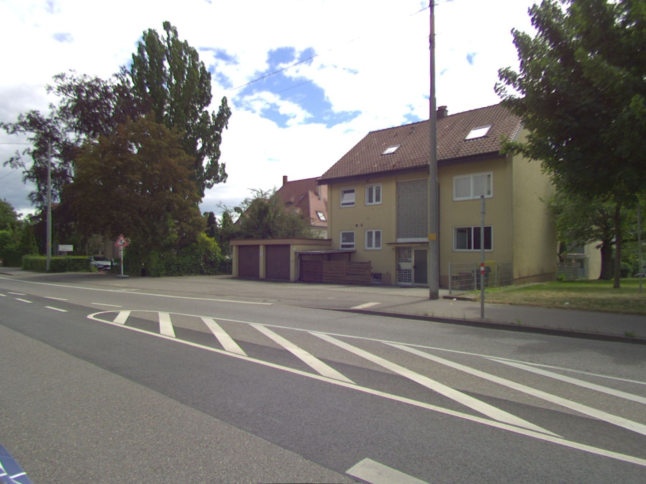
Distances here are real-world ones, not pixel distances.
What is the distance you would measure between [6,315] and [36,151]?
119 feet

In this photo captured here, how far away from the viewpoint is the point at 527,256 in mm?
22088

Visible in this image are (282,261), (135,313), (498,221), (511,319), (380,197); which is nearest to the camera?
(511,319)

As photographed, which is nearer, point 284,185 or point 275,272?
point 275,272

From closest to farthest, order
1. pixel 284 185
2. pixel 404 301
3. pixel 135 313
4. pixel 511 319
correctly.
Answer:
pixel 511 319 < pixel 135 313 < pixel 404 301 < pixel 284 185

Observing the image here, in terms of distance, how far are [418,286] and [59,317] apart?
1771cm

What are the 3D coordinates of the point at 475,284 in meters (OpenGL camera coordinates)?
(5.93, -1.63, -16.04)

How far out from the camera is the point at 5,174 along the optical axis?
135 feet

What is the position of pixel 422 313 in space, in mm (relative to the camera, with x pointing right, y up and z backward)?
(2780, -1951, -11406)

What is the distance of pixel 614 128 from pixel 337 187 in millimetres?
17300

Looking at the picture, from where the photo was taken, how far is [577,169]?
11090mm

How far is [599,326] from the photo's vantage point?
951 cm

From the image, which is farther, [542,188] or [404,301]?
[542,188]

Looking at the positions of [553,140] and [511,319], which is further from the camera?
[553,140]

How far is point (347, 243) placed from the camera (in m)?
26.0

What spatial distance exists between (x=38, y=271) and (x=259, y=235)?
721 inches

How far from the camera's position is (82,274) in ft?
106

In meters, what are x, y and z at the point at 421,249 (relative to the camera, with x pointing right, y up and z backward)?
(5.23, -0.42, -21.72)

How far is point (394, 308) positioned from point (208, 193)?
43.2m

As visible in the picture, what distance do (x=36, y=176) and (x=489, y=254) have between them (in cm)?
3991

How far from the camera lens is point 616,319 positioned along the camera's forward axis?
34.0 feet

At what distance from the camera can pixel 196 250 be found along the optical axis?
29102 mm

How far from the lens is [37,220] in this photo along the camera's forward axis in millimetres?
38715
